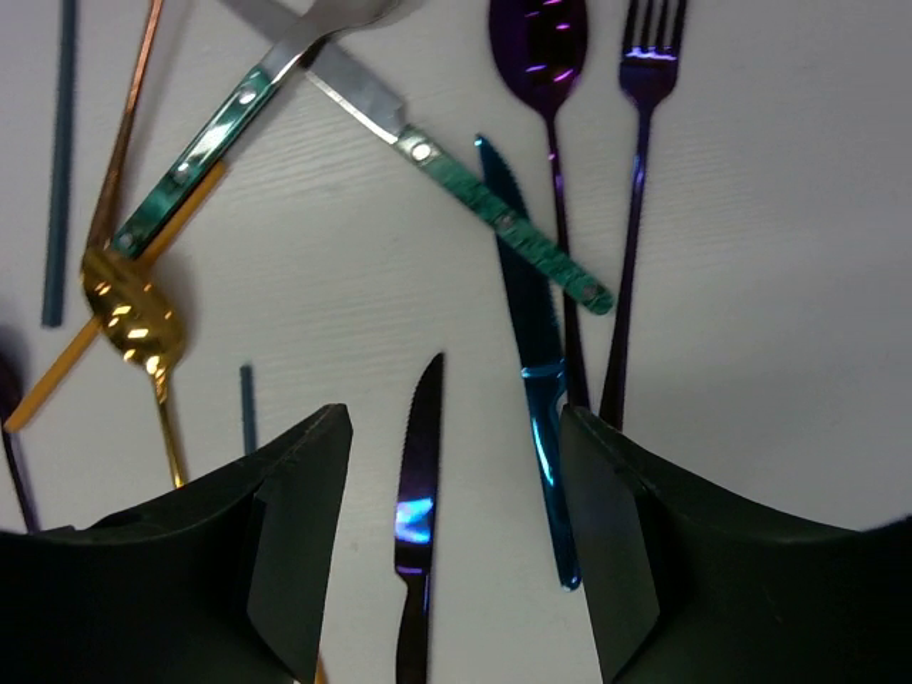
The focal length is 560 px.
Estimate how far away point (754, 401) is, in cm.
24.6
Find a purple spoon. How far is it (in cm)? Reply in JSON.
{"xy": [539, 43], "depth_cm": 21.6}
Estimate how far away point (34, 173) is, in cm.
26.7
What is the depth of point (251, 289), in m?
0.266
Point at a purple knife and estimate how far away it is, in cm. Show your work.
Pixel: (418, 485)
Endpoints: (396, 517), (435, 519)
Span in pixels = sqrt((435 - 396)^2 + (519 - 517)^2) = 39 px
Actual span ≈ 2.0 cm
Depth = focal length * actual span / span in pixels = 560 * 2.0 / 39 = 28.7 cm
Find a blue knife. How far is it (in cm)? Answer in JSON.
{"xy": [539, 413], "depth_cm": 25.8}
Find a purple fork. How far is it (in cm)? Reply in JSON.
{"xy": [649, 50], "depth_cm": 22.2}
